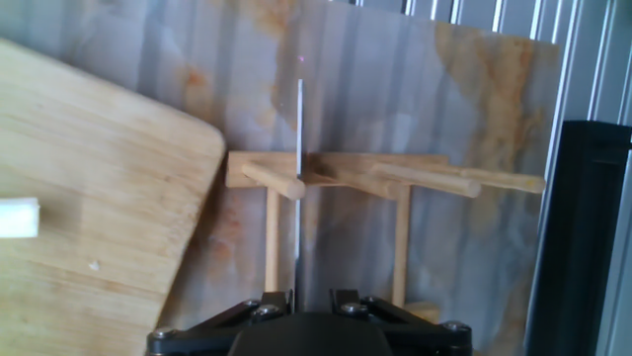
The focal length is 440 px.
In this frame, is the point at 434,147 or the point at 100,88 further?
the point at 434,147

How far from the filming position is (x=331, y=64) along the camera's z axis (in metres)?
0.293

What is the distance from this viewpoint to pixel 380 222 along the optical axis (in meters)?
0.321

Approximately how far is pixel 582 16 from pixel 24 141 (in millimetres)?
414

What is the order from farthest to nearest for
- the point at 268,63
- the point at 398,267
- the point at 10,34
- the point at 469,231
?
the point at 469,231 → the point at 398,267 → the point at 268,63 → the point at 10,34

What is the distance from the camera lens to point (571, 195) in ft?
1.214

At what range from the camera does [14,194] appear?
0.217m

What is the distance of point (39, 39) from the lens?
0.229 metres

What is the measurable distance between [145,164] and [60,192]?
4.2 centimetres

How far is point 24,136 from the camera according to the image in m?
0.216

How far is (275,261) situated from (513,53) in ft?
0.793

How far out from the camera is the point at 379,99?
30.9cm

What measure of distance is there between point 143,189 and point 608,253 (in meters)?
0.378

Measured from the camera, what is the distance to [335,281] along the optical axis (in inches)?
12.31

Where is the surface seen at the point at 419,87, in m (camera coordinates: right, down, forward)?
(0.072, -0.062, 0.320)

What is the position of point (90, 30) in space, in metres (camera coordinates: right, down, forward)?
(-0.121, -0.076, 0.237)

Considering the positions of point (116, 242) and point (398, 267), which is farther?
point (398, 267)

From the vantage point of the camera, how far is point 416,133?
32.3 centimetres

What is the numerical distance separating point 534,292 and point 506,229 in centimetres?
6.9

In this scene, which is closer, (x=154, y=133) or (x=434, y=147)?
(x=154, y=133)

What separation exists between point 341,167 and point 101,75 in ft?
0.471

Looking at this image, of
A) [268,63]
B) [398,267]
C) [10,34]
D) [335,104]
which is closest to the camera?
[10,34]

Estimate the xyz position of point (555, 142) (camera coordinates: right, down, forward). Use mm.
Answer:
(199, -26, 377)
